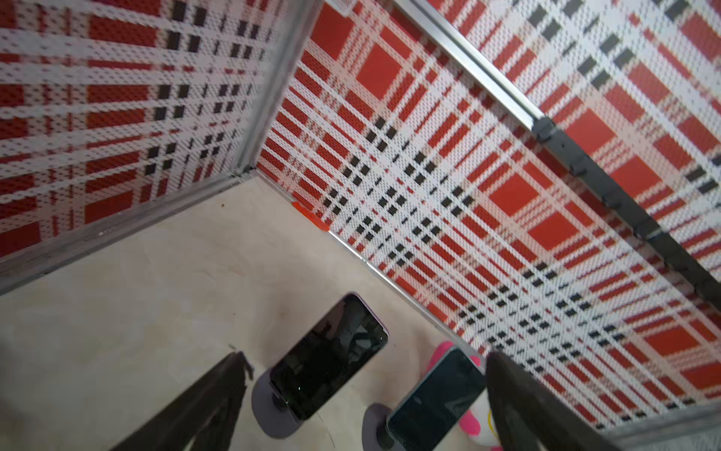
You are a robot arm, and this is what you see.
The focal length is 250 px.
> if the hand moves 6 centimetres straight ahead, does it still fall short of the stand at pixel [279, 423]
yep
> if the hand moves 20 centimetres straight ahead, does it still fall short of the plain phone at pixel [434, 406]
nope
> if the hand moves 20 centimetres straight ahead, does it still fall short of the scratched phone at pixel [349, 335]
nope
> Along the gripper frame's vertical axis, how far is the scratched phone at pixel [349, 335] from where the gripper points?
15.6 centimetres down
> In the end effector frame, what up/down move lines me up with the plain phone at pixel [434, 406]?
28.8 centimetres down
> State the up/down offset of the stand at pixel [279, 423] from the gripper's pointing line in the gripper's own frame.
28.2 centimetres down
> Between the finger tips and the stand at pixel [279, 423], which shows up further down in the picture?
the stand at pixel [279, 423]
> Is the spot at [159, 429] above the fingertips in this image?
nope
